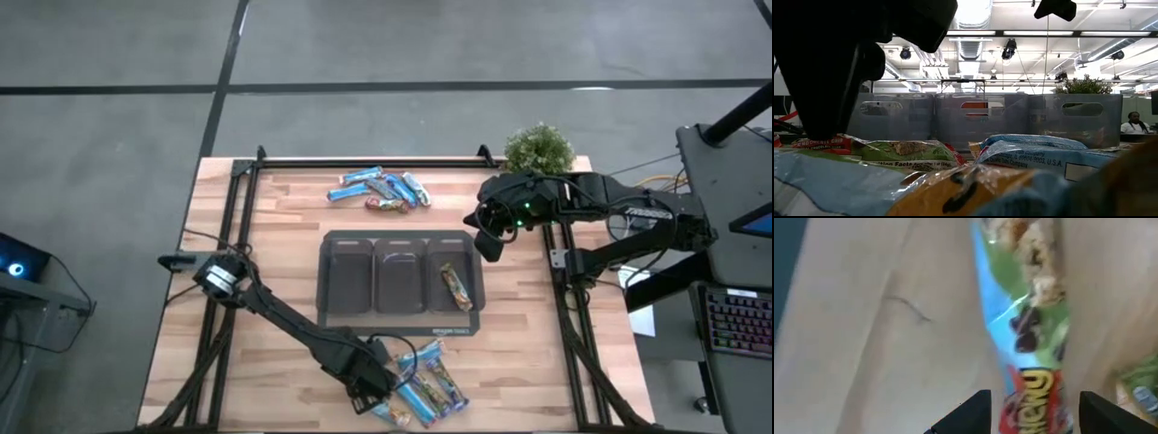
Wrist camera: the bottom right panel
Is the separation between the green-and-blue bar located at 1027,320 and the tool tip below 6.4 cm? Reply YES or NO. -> YES
